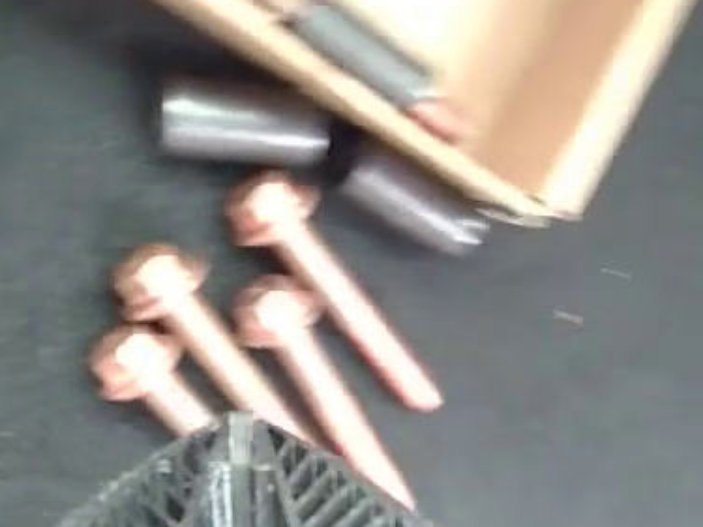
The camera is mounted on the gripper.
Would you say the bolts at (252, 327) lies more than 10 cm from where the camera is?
Yes.
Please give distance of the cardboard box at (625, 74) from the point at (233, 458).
About 11.9 cm.
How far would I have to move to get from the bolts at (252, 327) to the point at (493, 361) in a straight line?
About 6.7 cm.
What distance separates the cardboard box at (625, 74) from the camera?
About 18.5 cm.
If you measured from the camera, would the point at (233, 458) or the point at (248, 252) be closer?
The point at (233, 458).
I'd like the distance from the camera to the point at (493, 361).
About 22.1 cm.
